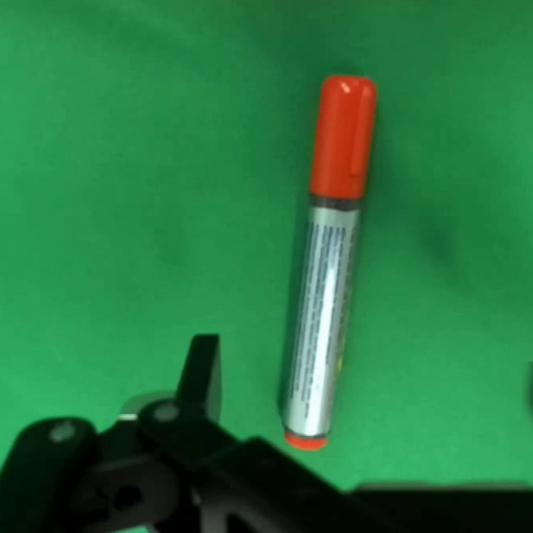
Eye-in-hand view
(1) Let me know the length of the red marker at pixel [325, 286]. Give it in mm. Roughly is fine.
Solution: 131 mm
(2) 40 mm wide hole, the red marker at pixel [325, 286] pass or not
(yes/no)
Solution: yes
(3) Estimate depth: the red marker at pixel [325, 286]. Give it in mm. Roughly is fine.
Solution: 196 mm
